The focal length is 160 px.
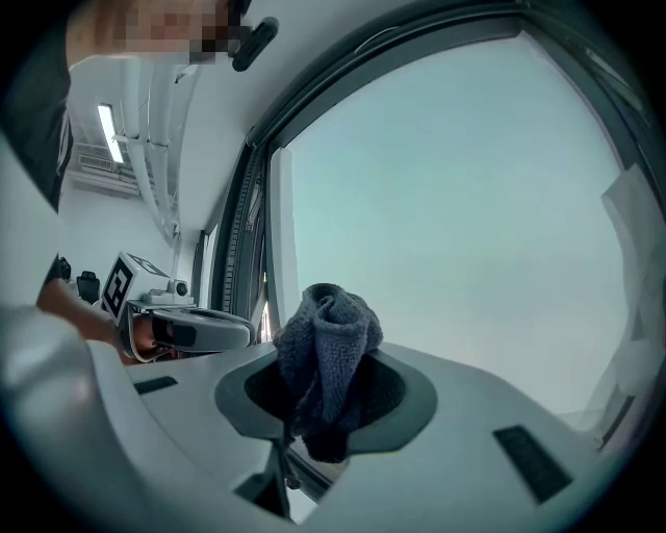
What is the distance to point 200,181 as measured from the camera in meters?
0.738

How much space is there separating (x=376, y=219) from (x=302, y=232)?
0.684 ft

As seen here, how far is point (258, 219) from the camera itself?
0.457 m

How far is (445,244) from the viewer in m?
0.194

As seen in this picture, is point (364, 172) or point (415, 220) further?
point (364, 172)

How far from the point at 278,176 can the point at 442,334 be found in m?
0.573

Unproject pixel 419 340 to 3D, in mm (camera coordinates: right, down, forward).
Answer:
(140, 125, 213)

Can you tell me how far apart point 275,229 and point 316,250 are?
180 millimetres

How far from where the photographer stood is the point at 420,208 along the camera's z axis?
0.714ft

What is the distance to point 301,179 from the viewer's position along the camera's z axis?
1.366 feet

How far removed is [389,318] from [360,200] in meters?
0.223

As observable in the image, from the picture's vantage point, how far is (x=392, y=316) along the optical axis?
9.67 inches

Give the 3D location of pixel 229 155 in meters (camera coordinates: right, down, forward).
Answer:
(-0.482, -0.504, 0.588)

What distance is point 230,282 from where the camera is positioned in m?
0.369

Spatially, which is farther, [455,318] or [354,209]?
[354,209]

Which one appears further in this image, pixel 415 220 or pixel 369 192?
pixel 369 192

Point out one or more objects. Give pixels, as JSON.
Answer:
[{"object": "cloth", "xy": [329, 334]}]

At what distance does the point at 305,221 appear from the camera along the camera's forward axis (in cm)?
39.9
